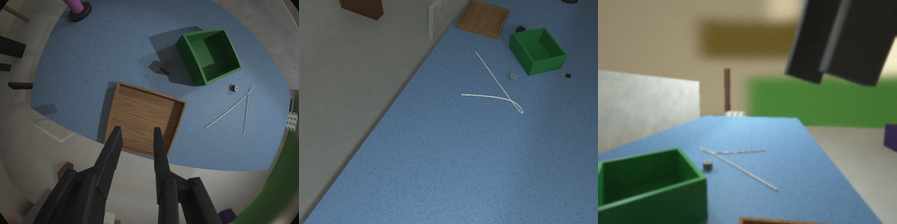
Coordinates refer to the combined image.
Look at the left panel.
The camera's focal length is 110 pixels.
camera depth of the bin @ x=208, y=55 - 0.292 m
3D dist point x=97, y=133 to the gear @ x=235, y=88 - 0.473 m
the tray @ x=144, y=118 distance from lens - 0.307 m
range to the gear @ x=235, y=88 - 0.301 m
